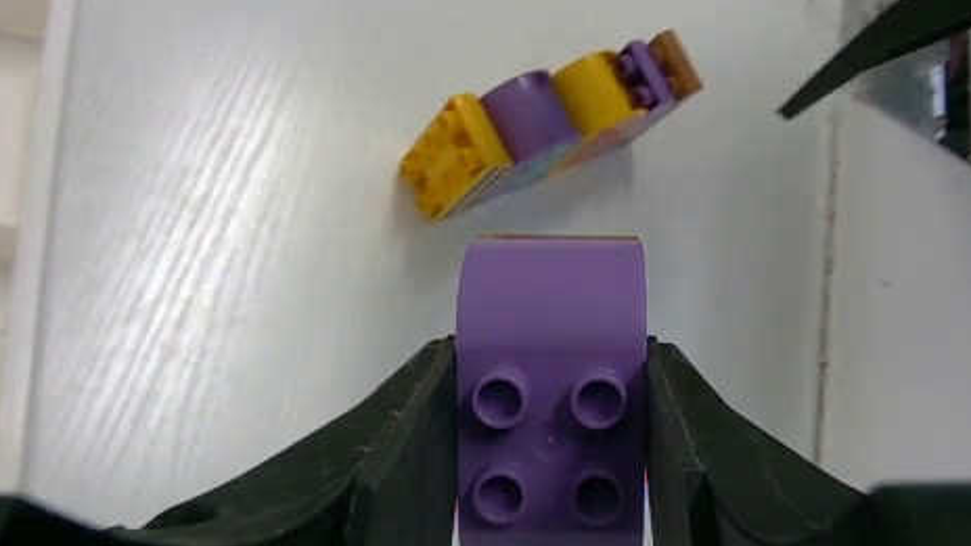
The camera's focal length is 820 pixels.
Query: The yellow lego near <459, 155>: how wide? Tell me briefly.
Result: Maybe 32 millimeters.
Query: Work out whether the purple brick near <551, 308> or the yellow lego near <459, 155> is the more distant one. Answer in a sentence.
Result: My answer is the yellow lego.
